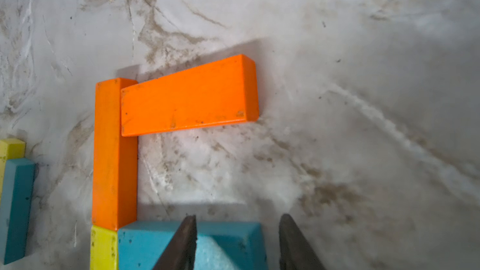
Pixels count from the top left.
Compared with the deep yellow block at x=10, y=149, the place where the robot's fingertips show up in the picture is lower.
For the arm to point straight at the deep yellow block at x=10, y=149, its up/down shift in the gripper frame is 5.4 cm down.
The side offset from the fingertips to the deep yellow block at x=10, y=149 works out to 23.9 cm left.
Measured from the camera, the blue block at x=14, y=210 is 21.1 cm away.
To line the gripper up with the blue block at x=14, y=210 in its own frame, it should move 21.8 cm left and 9.4 cm down.
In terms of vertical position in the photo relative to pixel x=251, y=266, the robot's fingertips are further up.
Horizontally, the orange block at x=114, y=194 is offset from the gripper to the left.
